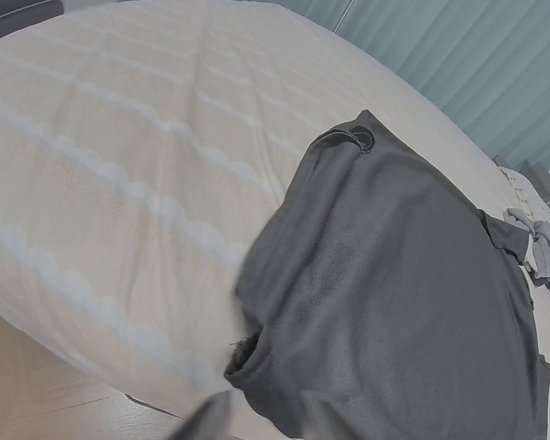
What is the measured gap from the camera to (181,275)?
13.6 centimetres

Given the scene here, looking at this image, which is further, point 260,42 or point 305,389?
point 260,42

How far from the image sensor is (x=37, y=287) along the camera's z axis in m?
0.098

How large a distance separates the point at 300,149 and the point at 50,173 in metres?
0.227

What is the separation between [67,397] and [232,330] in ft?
1.657

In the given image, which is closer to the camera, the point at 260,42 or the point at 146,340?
the point at 146,340

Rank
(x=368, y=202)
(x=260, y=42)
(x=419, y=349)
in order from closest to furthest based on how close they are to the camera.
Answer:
(x=419, y=349) < (x=368, y=202) < (x=260, y=42)

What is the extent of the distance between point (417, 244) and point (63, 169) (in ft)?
1.075

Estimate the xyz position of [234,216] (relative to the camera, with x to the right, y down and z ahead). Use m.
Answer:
(-0.029, -0.003, 0.178)

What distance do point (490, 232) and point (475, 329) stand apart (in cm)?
29.2

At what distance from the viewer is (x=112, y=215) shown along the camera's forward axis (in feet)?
0.456

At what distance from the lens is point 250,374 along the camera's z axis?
114 mm

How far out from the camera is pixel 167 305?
0.404 feet

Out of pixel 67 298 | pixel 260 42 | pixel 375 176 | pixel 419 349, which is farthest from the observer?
pixel 260 42

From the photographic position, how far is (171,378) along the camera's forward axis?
106 mm

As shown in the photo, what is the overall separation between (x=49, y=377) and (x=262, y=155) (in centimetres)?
55.7

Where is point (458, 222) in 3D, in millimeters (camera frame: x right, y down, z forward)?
(295, -7, 352)

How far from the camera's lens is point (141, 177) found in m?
0.165

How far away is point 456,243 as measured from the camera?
1.001 ft

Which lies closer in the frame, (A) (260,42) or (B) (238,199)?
(B) (238,199)

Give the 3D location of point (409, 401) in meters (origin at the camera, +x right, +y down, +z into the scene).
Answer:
(0.103, 0.129, 0.140)

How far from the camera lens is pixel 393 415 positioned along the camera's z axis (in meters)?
0.130

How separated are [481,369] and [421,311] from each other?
11.7 cm
